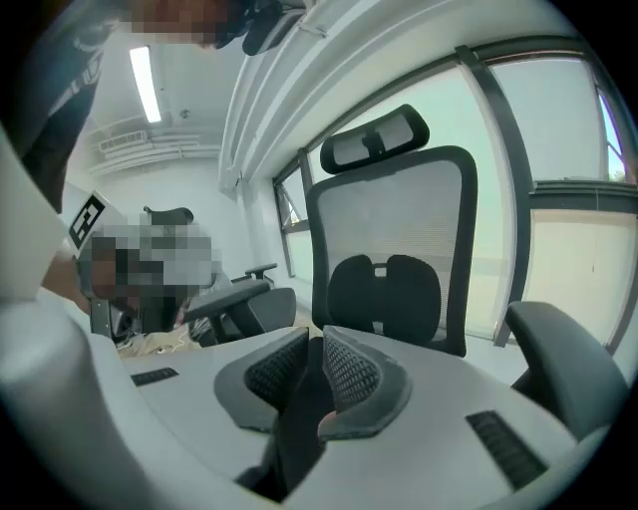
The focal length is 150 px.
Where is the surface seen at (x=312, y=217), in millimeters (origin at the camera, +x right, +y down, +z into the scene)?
(-23, -133, 553)

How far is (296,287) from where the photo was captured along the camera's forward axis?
2.434m

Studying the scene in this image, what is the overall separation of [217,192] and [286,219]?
1599 mm

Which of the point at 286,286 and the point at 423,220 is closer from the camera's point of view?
the point at 423,220

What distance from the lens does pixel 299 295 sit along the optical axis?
2.370 m

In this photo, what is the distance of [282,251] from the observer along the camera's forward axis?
2.475 metres

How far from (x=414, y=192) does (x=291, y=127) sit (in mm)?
1388

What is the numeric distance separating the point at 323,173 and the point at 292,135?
0.489 metres

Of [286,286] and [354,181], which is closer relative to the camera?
[354,181]

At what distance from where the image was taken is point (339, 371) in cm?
7.9

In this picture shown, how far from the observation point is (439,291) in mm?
288

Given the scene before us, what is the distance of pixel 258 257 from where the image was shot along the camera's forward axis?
2846 millimetres

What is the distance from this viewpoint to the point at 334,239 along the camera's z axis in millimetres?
499

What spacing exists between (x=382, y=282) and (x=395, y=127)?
1.532 feet

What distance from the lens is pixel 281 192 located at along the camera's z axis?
2.288 metres

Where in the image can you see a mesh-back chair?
(393, 239)

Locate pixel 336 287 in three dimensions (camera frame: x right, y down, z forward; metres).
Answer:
(0.056, 0.108, 0.465)

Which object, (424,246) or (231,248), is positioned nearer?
(424,246)
